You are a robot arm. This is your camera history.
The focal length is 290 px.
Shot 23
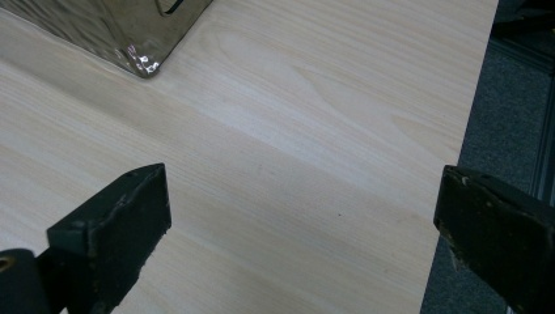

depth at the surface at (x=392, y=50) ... 24.2 centimetres
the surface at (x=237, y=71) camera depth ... 22.2 centimetres
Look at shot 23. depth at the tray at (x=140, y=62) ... 19.7 centimetres
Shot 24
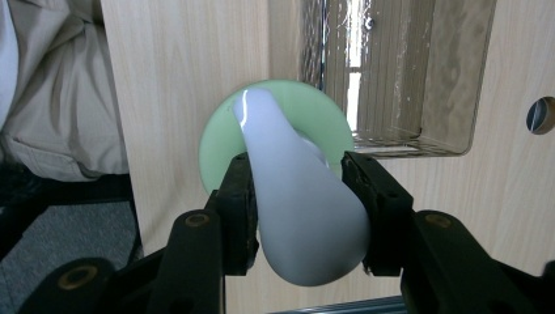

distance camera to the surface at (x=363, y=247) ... 8.0 centimetres
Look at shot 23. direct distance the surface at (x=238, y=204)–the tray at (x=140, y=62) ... 12.0 centimetres
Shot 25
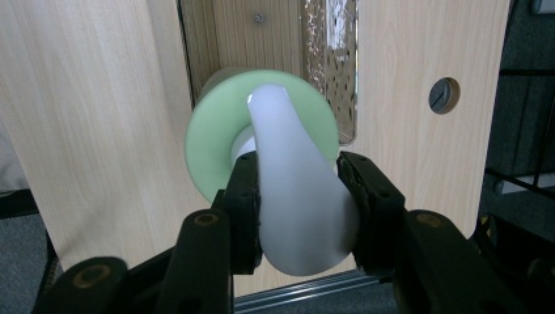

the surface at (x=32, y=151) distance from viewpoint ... 29.8 centimetres
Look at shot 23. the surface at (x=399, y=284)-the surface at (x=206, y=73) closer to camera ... the surface at (x=399, y=284)
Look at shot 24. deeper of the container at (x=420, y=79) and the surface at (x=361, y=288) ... the surface at (x=361, y=288)
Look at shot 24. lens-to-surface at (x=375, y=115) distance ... 33.2 centimetres
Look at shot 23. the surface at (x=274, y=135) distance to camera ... 20.8 centimetres
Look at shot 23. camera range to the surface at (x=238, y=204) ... 19.0 centimetres
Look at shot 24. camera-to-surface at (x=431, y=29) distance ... 31.5 centimetres
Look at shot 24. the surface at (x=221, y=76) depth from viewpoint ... 30.1 centimetres
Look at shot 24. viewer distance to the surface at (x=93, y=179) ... 38.9 centimetres
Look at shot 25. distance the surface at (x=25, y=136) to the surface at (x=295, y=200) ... 34.0 centimetres
